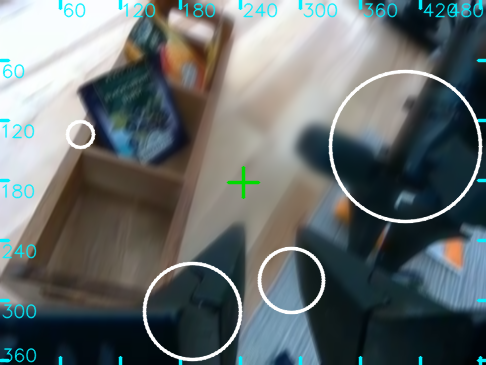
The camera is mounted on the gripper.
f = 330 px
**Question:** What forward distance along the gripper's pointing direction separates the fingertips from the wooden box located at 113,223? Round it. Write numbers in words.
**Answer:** eleven centimetres

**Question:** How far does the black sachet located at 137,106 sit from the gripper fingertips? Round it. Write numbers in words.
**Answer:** sixteen centimetres

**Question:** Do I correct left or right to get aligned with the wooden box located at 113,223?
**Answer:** left

